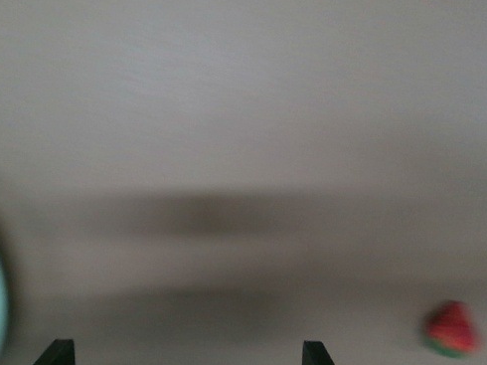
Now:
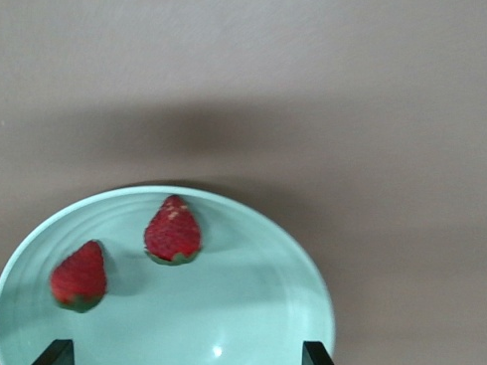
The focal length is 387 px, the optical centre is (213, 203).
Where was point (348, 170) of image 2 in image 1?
[35, 145]
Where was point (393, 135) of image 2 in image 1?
[71, 116]
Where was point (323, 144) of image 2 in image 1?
[10, 120]
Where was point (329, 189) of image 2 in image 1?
[20, 161]
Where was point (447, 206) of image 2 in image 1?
[130, 185]
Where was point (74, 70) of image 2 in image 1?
out of view
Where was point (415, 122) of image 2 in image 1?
[89, 105]
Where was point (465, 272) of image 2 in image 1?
[159, 251]
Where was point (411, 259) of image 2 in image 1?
[106, 235]
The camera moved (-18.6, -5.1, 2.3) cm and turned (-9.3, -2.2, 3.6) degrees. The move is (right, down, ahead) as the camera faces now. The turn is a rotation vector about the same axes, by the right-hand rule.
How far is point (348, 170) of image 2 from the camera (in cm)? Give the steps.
Match in image 1: (35, 145)
Lens distortion: small
With the camera's turn undone = (35, 145) rotated by (9.3, 2.2, -3.6) degrees = (41, 91)
Disparity in x = 41 - 348 = -307 px
Pixels from centre = 41 - 213 = -172 px
Depth = (focal length * move right - pixels from centre * move ahead) / disparity = (387 * (-18.6) - (-172) * 2.3) / (-307) = (-7198.2 - (-395.6)) / (-307) = -6802.6 / (-307) = 22.2 cm
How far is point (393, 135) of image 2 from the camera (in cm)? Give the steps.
Match in image 1: (71, 116)
Lens distortion: small
With the camera's turn undone = (71, 116) rotated by (9.3, 2.2, -3.6) degrees = (74, 58)
Disparity in x = 74 - 393 = -319 px
Pixels from centre = 74 - 213 = -139 px
Depth = (focal length * move right - pixels from centre * move ahead) / disparity = (387 * (-18.6) - (-139) * 2.3) / (-319) = (-7198.2 - (-319.7)) / (-319) = -6878.5 / (-319) = 21.6 cm
